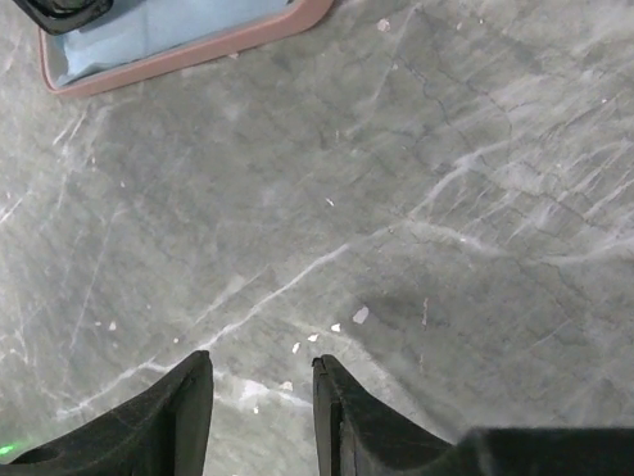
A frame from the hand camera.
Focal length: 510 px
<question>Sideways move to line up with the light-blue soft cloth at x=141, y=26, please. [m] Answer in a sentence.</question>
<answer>With respect to the gripper tips, the lateral displacement of the light-blue soft cloth is 0.06 m left.</answer>
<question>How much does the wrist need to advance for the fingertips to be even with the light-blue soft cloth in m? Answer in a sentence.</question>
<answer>Moving straight along its axis, the tool tip reaches the level of the light-blue soft cloth after 0.15 m.</answer>
